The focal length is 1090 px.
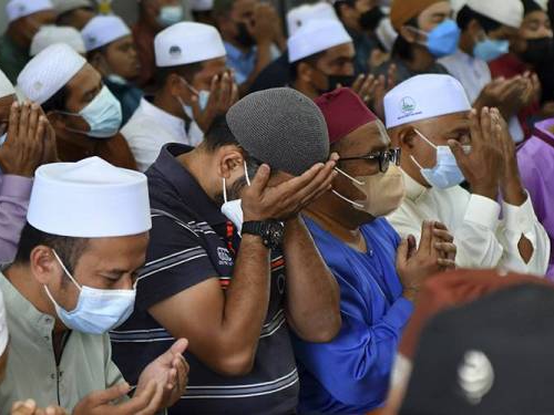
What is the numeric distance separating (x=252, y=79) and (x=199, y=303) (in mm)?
4101

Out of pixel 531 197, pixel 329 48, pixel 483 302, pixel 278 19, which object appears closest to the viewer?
pixel 483 302

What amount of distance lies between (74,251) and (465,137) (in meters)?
1.73

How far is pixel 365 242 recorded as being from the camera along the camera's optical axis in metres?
3.17

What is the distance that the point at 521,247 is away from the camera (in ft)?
11.9

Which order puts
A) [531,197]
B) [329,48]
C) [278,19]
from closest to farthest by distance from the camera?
[531,197]
[329,48]
[278,19]

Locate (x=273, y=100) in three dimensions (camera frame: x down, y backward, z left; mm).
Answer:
(-266, -2700, 10)

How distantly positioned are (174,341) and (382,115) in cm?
253

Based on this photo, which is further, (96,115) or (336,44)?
(336,44)

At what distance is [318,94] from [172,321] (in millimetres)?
2967

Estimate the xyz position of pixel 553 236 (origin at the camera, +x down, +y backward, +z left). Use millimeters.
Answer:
(108, -4080, -1036)

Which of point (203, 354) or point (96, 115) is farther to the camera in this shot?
point (96, 115)

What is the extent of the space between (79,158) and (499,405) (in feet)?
10.6

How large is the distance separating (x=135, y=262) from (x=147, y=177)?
453mm

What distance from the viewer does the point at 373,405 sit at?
2.95m

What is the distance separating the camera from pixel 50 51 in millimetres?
4156

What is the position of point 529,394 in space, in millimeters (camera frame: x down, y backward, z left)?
(192, -1116, -258)

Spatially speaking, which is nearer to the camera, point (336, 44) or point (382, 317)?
point (382, 317)

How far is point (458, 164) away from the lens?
3.52 meters

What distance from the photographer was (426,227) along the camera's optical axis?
3.00 metres

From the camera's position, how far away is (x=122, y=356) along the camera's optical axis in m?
2.68

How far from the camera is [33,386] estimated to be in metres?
2.40

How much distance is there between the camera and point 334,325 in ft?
9.04
